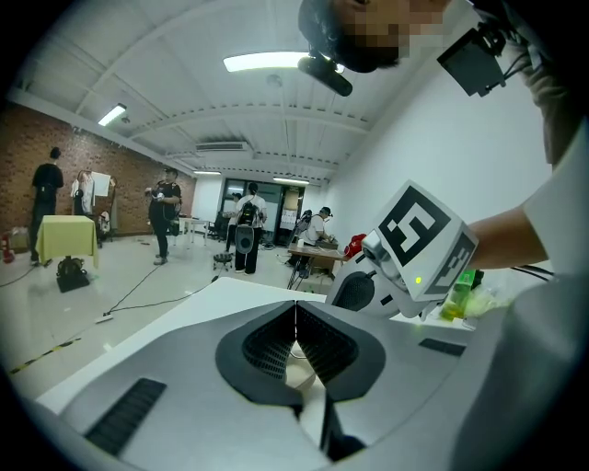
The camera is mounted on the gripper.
**Question:** What's the depth to point (358, 243), in feet?
**Answer:** Point (358, 243) appears at a camera distance of 5.1 feet.

**Question:** From the camera, how far is point (323, 133), in feet?
**Answer:** From the viewpoint of this photo, point (323, 133) is 7.9 feet away.

**Question:** What distance is point (339, 139) from the camera at, in feet?
**Answer:** Measured from the camera, point (339, 139) is 8.2 feet away.

**Question:** How far into the scene is point (334, 218), counting from the camera, in feet?
**Answer:** Looking through the camera, point (334, 218) is about 11.5 feet away.

**Question:** Estimate the real-world distance between point (334, 218) and point (261, 164). [feet]
**Answer:** The straight-line distance between point (334, 218) and point (261, 164) is 9.0 feet.

**Question:** Roughly how far is point (323, 133) from point (358, 243) in the actual scene, in feet?
**Answer:** Going straight from point (323, 133) to point (358, 243) covers 7.6 feet.

**Question:** From point (207, 164), how far is point (286, 136), in feet?
**Answer:** The real-world distance between point (207, 164) and point (286, 136) is approximately 10.1 feet.

**Question:** Please report the distance between the lens and point (261, 164). [feet]
**Answer:** In this image, the depth of point (261, 164) is roughly 13.1 feet.

